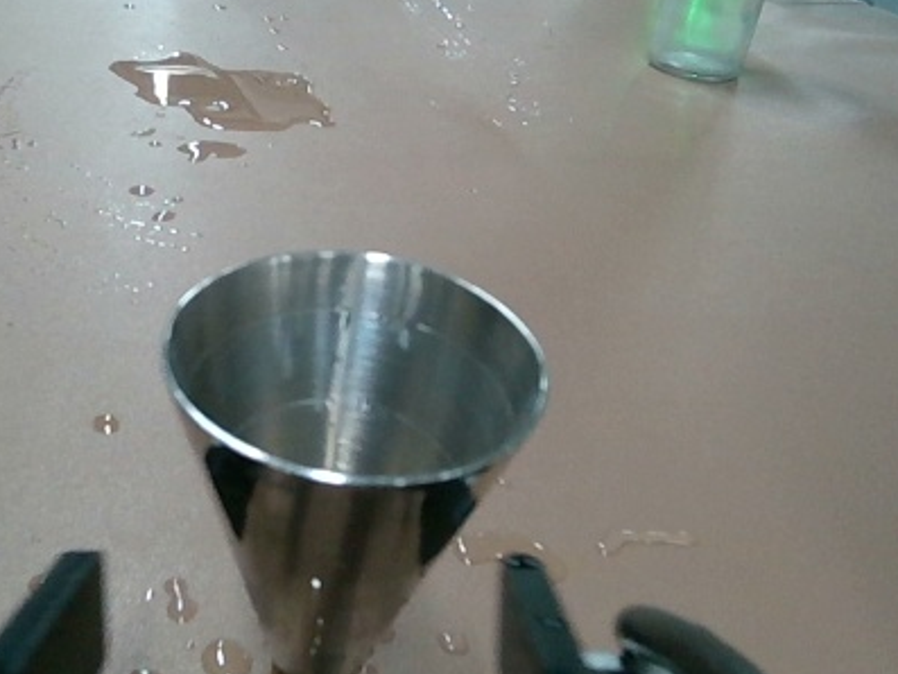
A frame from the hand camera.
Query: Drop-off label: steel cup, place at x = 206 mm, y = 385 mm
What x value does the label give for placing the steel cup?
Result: The label gives an x value of 206 mm.
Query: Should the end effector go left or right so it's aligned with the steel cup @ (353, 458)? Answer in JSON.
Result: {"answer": "right"}
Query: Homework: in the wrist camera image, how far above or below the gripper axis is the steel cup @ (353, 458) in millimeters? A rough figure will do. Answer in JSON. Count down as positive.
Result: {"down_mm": -39}
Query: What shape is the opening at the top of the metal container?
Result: Round
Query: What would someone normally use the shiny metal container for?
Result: Holding or measuring liquids
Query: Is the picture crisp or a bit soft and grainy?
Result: A bit soft and grainy
